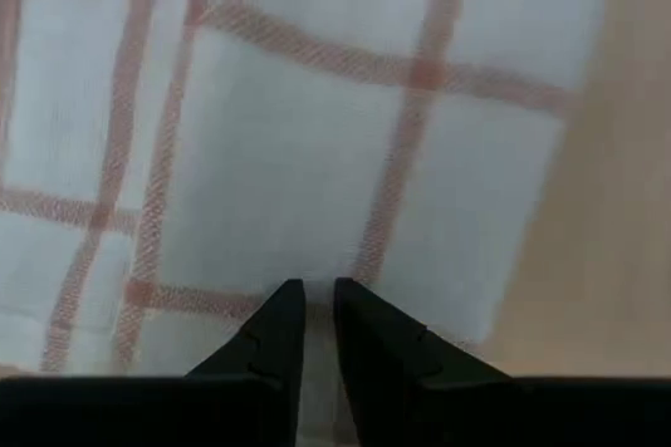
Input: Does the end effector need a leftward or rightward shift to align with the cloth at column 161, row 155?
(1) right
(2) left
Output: (2)
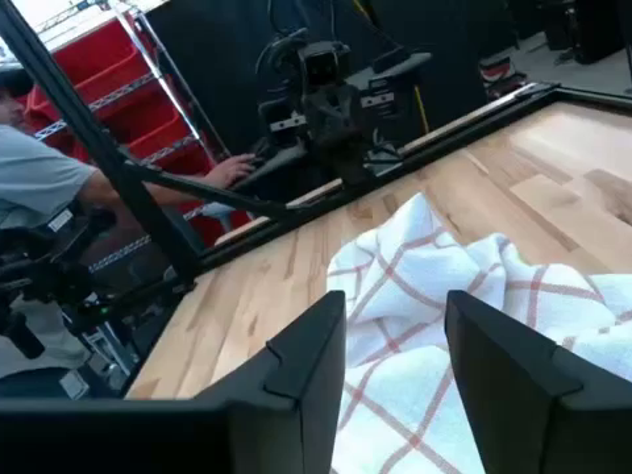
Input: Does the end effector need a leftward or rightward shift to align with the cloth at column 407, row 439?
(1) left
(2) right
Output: (2)
